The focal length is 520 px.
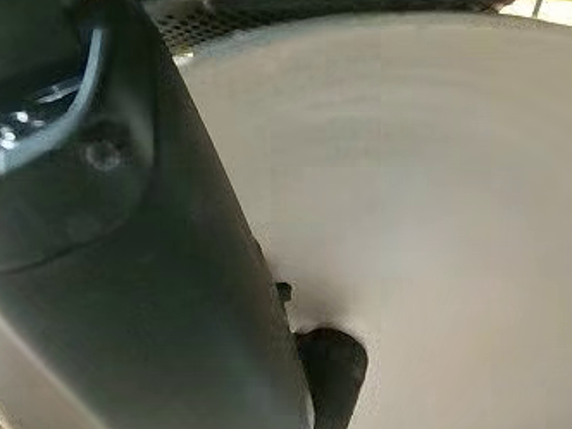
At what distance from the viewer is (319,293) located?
128 millimetres

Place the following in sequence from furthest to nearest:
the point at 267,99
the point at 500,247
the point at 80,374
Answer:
the point at 500,247
the point at 267,99
the point at 80,374

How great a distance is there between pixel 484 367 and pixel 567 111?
0.081 metres

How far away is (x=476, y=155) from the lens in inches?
4.31

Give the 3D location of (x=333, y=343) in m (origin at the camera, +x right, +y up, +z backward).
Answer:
(0.012, -0.033, -0.130)

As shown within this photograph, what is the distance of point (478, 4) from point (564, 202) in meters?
0.063

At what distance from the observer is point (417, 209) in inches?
4.70

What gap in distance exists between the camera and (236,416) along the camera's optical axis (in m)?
0.072

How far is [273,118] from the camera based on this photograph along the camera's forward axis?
0.319 ft

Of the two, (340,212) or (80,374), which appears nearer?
(80,374)

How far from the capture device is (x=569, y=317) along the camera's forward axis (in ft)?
0.459

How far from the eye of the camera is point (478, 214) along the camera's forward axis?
0.121m

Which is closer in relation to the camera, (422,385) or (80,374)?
(80,374)

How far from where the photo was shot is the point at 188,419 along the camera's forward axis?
0.229 feet

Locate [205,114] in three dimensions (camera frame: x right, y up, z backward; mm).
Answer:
(-14, 17, -93)

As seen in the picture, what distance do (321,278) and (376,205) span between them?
0.073 feet

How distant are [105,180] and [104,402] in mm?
32

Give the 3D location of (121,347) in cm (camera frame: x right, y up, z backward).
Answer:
(-2.1, -1.7, -6.3)

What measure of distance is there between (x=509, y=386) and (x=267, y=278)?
114 millimetres

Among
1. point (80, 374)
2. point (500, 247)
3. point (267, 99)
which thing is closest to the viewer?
point (80, 374)

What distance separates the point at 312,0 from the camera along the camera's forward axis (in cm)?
6.5

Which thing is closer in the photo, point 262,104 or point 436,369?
point 262,104

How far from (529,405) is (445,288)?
59 mm
